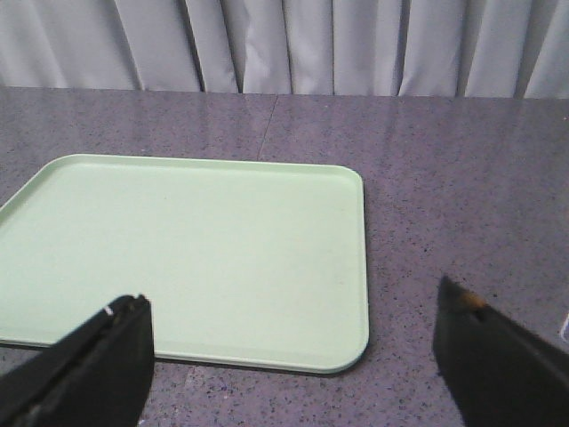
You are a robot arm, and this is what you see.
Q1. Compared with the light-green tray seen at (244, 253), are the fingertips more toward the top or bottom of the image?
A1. bottom

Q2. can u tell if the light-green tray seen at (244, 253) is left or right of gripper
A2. left

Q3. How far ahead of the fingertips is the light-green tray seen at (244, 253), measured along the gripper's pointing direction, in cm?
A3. 27.1

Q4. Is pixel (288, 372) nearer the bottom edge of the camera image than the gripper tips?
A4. yes

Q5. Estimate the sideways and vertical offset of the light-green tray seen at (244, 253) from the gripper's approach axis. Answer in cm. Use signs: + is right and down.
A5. (-4.0, 11.7)

